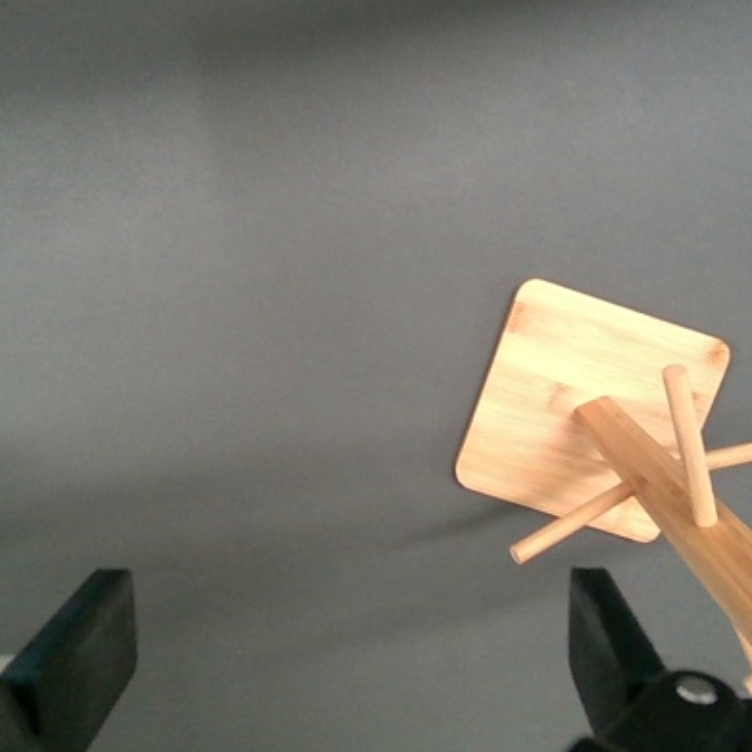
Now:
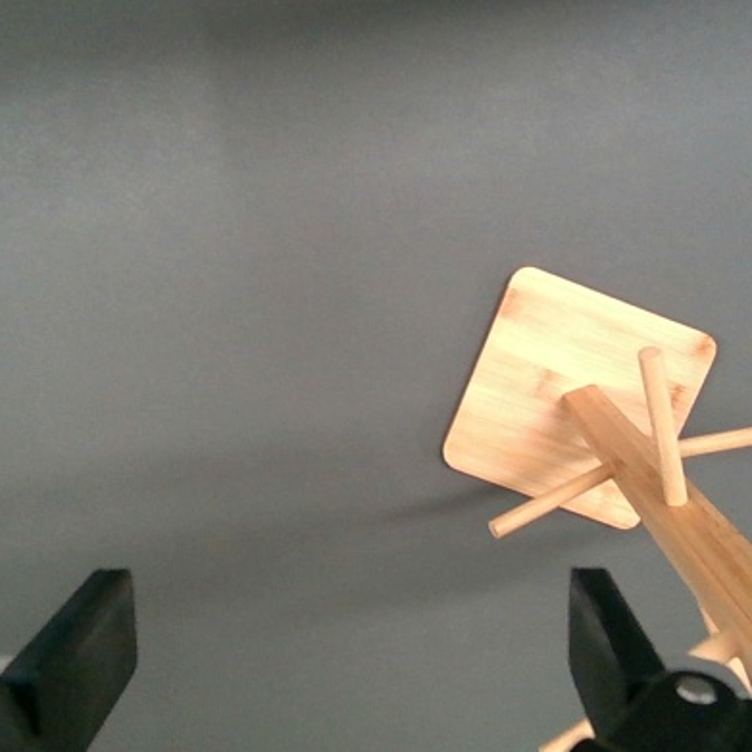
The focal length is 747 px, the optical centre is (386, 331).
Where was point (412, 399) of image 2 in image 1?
[421, 419]
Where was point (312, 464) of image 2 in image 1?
[322, 490]
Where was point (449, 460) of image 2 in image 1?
[461, 479]
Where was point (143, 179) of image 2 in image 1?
[136, 207]
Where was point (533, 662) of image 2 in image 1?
[557, 683]
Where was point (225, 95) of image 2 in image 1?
[217, 117]
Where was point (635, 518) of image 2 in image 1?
[655, 530]
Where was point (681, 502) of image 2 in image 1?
[712, 523]
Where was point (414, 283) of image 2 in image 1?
[418, 301]
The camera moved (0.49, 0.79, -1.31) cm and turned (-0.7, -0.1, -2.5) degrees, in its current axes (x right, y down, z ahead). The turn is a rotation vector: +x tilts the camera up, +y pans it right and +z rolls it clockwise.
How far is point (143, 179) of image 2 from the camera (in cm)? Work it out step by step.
In image 1: (136, 207)
Lens distortion: small
With the camera's turn undone = (136, 207) rotated by (0.7, 0.1, 2.5) degrees = (143, 187)
Shift in y = 187 − 179 = 8 px, too small to triangulate
Depth ≈ 54.5 cm
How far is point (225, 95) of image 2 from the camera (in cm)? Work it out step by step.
In image 1: (217, 117)
Lens distortion: small
With the camera's turn undone = (217, 117) rotated by (0.7, 0.1, 2.5) degrees = (227, 100)
Shift in y = 100 − 95 = 5 px, too small to triangulate
Depth ≈ 53.4 cm
